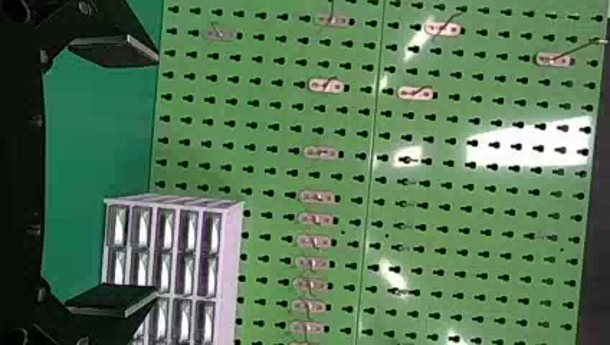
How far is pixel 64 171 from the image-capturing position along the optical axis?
46.1 cm

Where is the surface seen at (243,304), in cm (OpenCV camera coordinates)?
(-13.8, 29.6, 70.8)

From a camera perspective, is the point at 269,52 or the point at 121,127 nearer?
the point at 121,127

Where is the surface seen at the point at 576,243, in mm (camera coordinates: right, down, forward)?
(619, 157, 700)

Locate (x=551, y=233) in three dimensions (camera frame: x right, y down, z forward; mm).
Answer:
(559, 133, 695)

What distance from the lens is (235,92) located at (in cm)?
70.0

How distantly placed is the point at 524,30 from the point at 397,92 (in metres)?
0.314

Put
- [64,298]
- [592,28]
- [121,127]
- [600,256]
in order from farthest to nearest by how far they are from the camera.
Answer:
[600,256], [592,28], [121,127], [64,298]

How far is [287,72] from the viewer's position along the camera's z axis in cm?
69.8

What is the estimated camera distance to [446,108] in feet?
2.275

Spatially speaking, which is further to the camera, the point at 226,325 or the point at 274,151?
the point at 274,151

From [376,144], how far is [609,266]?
3.919ft

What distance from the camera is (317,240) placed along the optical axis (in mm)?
703

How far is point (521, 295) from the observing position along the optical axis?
0.700 meters

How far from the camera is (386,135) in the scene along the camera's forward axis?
723 millimetres

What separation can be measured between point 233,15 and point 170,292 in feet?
2.003

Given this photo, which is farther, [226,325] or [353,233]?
[353,233]

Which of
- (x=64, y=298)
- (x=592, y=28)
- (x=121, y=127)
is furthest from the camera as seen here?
(x=592, y=28)

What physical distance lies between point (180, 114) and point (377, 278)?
58.2 centimetres

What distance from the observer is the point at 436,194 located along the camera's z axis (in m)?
0.698

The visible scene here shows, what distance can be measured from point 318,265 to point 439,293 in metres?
0.295

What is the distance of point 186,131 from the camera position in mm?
703

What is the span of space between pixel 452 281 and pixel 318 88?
1.743 feet
